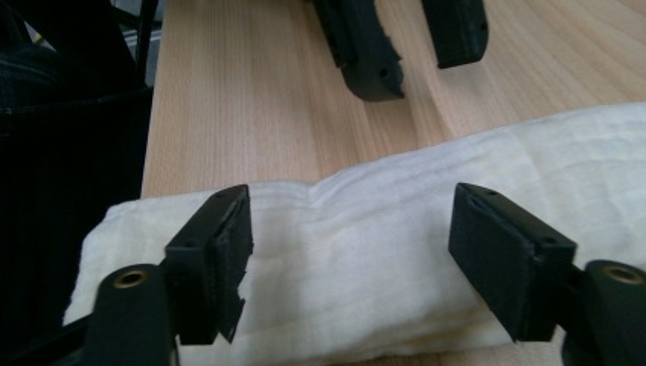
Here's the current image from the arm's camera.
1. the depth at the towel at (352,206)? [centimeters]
11.7 cm.
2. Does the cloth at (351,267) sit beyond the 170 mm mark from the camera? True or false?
False.
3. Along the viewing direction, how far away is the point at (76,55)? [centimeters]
35.9 cm.
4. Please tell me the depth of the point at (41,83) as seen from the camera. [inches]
9.9 in.
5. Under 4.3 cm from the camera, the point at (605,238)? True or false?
False.
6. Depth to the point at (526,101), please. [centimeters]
14.7 cm.
